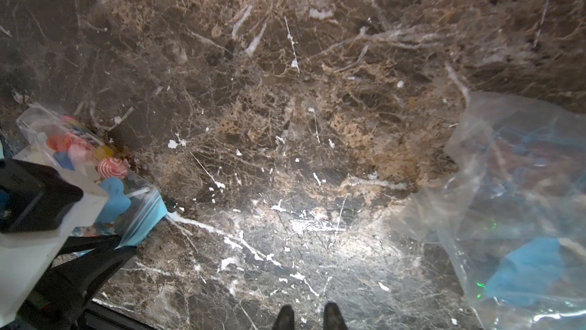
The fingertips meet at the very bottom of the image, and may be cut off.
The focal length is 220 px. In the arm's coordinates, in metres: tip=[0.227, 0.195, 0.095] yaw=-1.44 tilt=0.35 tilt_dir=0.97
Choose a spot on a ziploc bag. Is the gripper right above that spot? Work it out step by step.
Ziploc bag: pixel (521, 217)
Where the gripper would land: (337, 234)
Error right in the image ≈ 0.119 m
Error up in the image ≈ 0.025 m
Image right, in the arm's axes = (cos(yaw), sin(yaw)) = (cos(-1.44), sin(-1.44)) = (0.130, -0.991)
Image up, in the arm's axes = (-sin(yaw), cos(yaw)) = (0.991, 0.130)
Move = error right × image right + error up × image up = 0.119 × (0.130, -0.991) + 0.025 × (0.991, 0.130) = (0.040, -0.115) m
Target = tip + move = (0.227, 0.195) + (0.040, -0.115) = (0.267, 0.080) m
Distance to move = √(0.040² + (-0.115)²) = 0.122 m
Lined up (within 0.02 m)? 0.122 ≥ 0.02, so no
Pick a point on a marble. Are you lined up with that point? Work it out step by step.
Marble: pixel (321, 138)
Where the gripper would land: (337, 234)
Error right in the image ≈ -0.014 m
Error up in the image ≈ 0.070 m
Image right, in the arm's axes = (cos(yaw), sin(yaw)) = (cos(-1.44), sin(-1.44)) = (0.130, -0.991)
Image up, in the arm's axes = (-sin(yaw), cos(yaw)) = (0.991, 0.130)
Move = error right × image right + error up × image up = -0.014 × (0.130, -0.991) + 0.070 × (0.991, 0.130) = (0.068, 0.023) m
Target = tip + move = (0.227, 0.195) + (0.068, 0.023) = (0.295, 0.218) m
Distance to move = √(0.068² + 0.023²) = 0.072 m
Lined up (within 0.02 m)? 0.072 ≥ 0.02, so no
